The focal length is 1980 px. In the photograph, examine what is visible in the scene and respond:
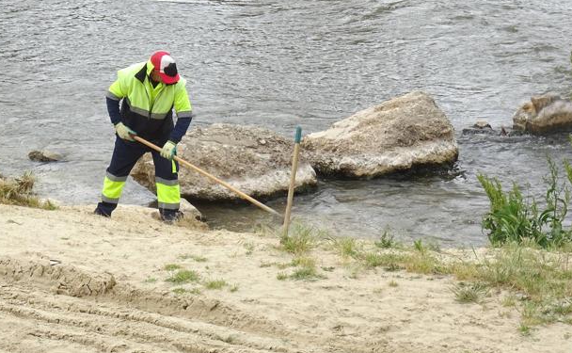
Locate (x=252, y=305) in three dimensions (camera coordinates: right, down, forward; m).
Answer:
(-0.24, 0.92, 14.13)

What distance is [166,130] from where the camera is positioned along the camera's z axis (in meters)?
20.7

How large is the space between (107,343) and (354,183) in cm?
1345

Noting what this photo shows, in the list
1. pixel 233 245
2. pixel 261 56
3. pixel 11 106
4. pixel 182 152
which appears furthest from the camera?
pixel 261 56

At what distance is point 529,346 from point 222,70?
23213 millimetres

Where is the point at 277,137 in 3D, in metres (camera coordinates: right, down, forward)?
(-0.12, -0.51, 26.08)

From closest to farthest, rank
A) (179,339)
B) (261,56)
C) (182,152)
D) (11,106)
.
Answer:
1. (179,339)
2. (182,152)
3. (11,106)
4. (261,56)

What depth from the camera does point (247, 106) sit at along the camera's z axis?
3186cm

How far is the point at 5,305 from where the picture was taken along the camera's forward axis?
544 inches

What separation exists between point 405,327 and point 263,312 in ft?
3.40

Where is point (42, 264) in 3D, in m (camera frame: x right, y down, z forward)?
(-1.87, 0.68, 15.15)

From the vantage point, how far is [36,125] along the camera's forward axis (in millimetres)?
30104

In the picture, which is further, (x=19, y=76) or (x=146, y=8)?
(x=146, y=8)

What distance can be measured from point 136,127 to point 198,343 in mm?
7720

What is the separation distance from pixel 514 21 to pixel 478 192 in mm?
15482

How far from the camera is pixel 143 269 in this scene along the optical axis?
611 inches

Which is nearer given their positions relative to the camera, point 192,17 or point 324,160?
point 324,160

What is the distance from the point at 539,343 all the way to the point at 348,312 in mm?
1558

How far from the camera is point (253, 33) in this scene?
4003cm

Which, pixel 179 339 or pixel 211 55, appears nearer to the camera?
pixel 179 339

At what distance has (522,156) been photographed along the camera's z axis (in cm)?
2736

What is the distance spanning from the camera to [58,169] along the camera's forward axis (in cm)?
2657

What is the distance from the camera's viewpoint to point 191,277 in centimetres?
1511
